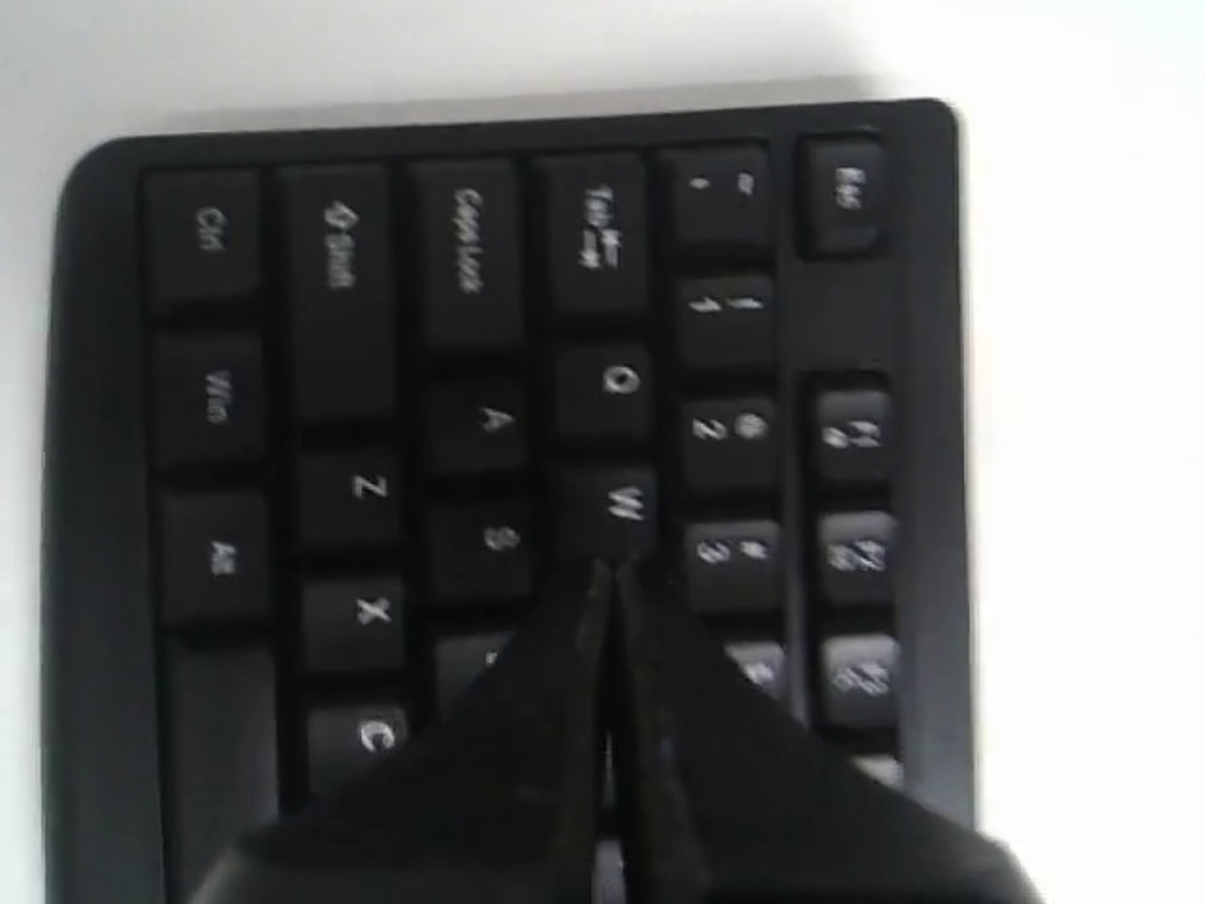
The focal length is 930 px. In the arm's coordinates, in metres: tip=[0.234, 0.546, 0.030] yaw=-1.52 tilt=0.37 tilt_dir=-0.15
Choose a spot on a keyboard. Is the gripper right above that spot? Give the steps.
Keyboard: pixel (379, 375)
Going straight down, the gripper lands at: (597, 636)
Offset right in the picture ~ -0.033 m
Offset up in the picture ~ 0.039 m
Picture right, in the arm's axes = (cos(yaw), sin(yaw)) = (cos(-1.52), sin(-1.52)) = (0.051, -0.999)
Picture up, in the arm's axes = (-sin(yaw), cos(yaw)) = (0.999, 0.051)
Move = offset right * picture right + offset up * picture up = -0.033 * (0.051, -0.999) + 0.039 * (0.999, 0.051) = (0.037, 0.035) m
Goal = tip + move = (0.234, 0.546) + (0.037, 0.035) = (0.271, 0.581) m
Distance to move = sqrt(0.037**2 + 0.035**2) = 0.051 m
Lined up (within 0.02 m)? 0.051 >= 0.02, so no
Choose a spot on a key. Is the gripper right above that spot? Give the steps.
Key: pixel (336, 206)
Going straight down, the gripper lands at: (597, 636)
Offset right in the picture ~ -0.040 m
Offset up in the picture ~ 0.064 m
Picture right, in the arm's axes = (cos(yaw), sin(yaw)) = (cos(-1.52), sin(-1.52)) = (0.051, -0.999)
Picture up, in the arm's axes = (-sin(yaw), cos(yaw)) = (0.999, 0.051)
Move = offset right * picture right + offset up * picture up = -0.040 * (0.051, -0.999) + 0.064 * (0.999, 0.051) = (0.062, 0.043) m
Goal = tip + move = (0.234, 0.546) + (0.062, 0.043) = (0.296, 0.589) m
Distance to move = sqrt(0.062**2 + 0.043**2) = 0.075 m
Lined up (within 0.02 m)? 0.075 >= 0.02, so no
